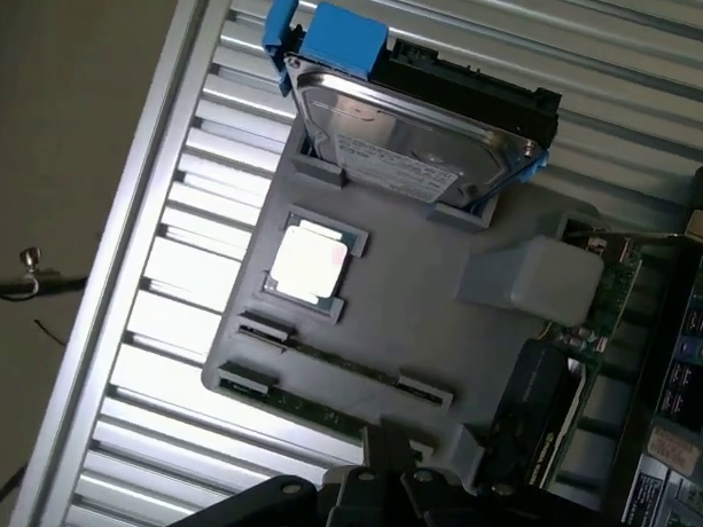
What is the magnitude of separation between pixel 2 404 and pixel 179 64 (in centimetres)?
134.2

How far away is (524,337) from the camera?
11.88 inches

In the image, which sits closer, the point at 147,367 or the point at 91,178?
the point at 147,367

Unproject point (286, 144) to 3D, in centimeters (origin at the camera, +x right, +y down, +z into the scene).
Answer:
(-4.5, -8.2, 31.2)

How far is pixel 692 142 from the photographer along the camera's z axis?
31.1cm

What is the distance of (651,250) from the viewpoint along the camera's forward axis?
30.9 centimetres

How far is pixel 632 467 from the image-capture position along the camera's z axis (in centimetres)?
28.8

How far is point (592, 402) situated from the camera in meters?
0.308

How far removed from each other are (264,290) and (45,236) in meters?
1.206

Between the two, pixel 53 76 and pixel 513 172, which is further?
pixel 53 76

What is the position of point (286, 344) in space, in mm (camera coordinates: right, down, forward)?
(-41, 51, 286)

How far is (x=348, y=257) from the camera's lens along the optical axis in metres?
0.297

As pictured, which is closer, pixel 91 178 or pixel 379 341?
pixel 379 341

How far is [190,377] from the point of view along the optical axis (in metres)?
0.313

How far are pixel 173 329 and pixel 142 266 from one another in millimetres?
50

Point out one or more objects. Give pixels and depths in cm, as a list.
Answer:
- ram (313, 409): 29.3 cm
- hard drive (407, 149): 19.9 cm
- gray tray (442, 332): 30.3 cm
- processor chip (309, 262): 29.3 cm

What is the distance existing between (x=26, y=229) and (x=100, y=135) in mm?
329

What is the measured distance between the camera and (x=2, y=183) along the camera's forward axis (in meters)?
1.231
